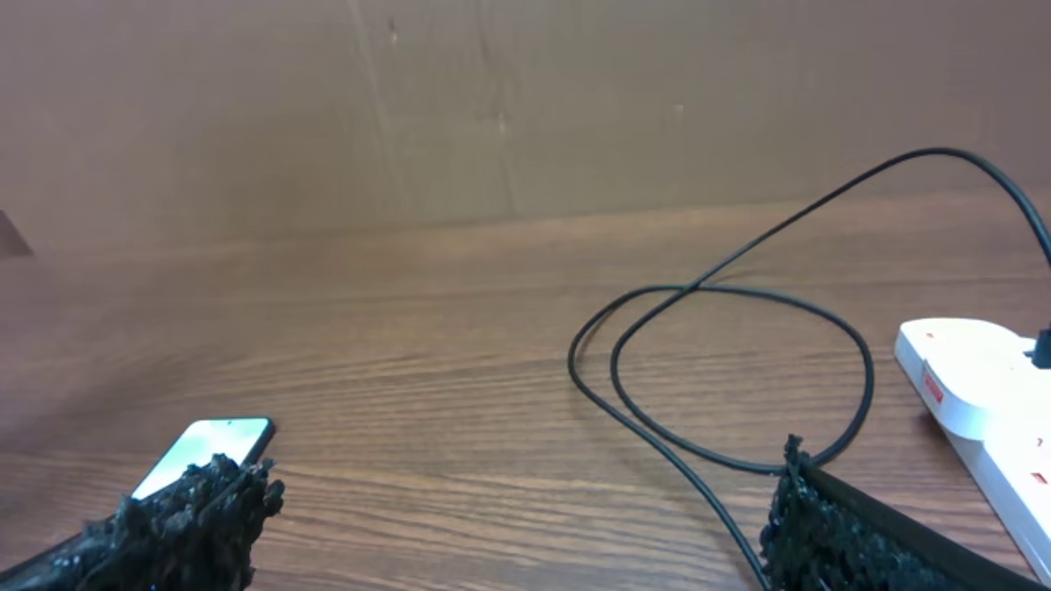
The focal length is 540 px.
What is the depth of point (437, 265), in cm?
59.1
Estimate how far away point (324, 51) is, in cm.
59.5
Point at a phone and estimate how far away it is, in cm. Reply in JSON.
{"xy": [235, 437], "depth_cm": 39.3}
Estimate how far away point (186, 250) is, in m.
0.768
